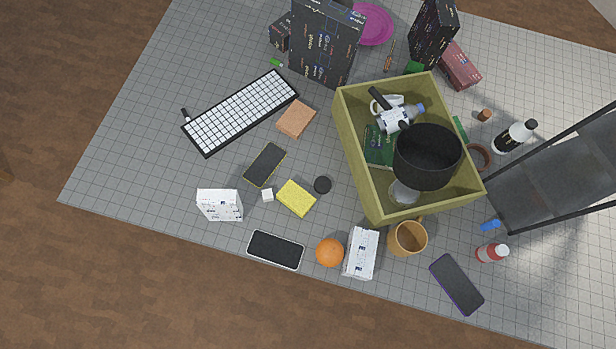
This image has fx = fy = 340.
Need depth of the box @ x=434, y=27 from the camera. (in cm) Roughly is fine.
around 101cm

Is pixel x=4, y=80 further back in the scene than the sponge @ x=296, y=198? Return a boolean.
true

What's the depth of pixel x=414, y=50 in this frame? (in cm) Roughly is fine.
around 116cm

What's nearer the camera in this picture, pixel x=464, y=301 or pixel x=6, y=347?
pixel x=464, y=301

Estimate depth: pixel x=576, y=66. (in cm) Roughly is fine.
around 124cm

